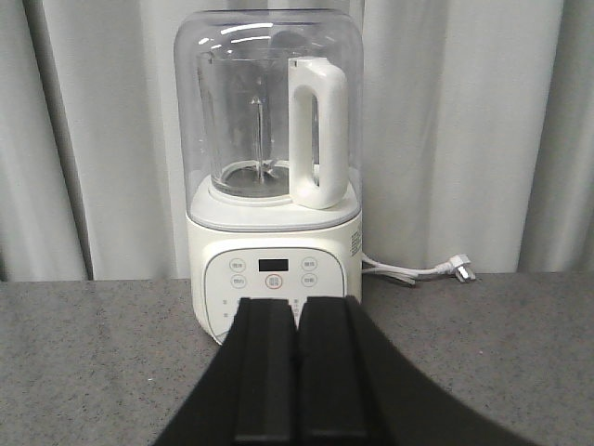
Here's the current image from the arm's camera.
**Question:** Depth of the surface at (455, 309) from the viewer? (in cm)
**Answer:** 60.6 centimeters

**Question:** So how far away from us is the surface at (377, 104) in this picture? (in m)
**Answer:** 0.605 meters

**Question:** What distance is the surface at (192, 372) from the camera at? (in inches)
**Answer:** 20.1 inches

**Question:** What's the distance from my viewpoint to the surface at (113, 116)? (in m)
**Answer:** 0.601 meters

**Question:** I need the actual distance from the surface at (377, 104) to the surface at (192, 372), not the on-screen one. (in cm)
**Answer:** 39.8 centimeters

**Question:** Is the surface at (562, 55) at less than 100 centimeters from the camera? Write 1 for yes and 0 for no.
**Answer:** 1

